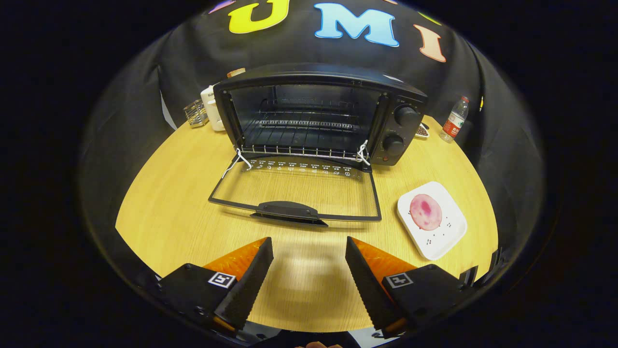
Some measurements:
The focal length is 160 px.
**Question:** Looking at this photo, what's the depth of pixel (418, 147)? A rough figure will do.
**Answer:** 38 cm

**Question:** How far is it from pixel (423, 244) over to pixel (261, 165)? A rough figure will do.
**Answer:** 36 cm

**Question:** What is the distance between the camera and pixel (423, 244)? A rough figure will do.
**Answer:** 19 cm

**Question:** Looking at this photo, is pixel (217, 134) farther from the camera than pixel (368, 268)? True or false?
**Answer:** true

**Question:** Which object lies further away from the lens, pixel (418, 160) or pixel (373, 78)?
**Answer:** pixel (418, 160)

